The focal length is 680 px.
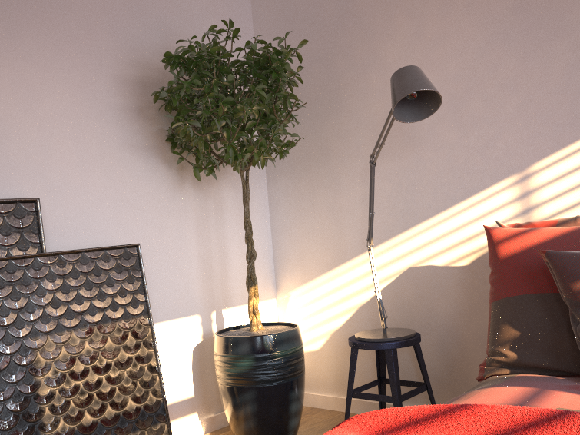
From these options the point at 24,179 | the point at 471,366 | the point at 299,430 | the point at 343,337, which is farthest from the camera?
the point at 343,337

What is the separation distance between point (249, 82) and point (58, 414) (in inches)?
67.0

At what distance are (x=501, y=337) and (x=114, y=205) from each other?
1.82m

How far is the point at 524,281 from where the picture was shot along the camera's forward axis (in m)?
2.32

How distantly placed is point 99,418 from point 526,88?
2267mm

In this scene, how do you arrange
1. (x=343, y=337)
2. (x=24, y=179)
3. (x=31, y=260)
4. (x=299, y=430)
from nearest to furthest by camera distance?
1. (x=31, y=260)
2. (x=24, y=179)
3. (x=299, y=430)
4. (x=343, y=337)

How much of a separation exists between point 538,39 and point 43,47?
212 cm

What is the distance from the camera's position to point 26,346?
8.43ft

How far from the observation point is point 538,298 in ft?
7.38

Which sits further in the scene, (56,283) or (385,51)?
(385,51)

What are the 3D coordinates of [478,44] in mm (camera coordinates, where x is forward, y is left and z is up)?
(3097, -840, 774)

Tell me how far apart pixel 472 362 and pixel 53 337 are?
6.15 ft

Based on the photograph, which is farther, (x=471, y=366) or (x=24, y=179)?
(x=471, y=366)

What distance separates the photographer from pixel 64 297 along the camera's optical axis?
2727 millimetres

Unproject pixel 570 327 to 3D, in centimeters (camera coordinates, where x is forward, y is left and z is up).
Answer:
(215, -88, -35)

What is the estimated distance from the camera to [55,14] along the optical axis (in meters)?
3.01

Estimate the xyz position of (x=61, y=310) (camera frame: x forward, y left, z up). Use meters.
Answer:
(2.71, 0.92, -0.37)

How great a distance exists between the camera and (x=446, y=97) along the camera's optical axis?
3208 millimetres

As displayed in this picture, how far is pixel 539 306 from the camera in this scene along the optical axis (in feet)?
7.33

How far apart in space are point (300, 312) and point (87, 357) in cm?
142

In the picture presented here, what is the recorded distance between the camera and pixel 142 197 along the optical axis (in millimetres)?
3288

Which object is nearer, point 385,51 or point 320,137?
point 385,51

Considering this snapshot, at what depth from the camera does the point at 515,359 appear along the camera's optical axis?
7.22 feet
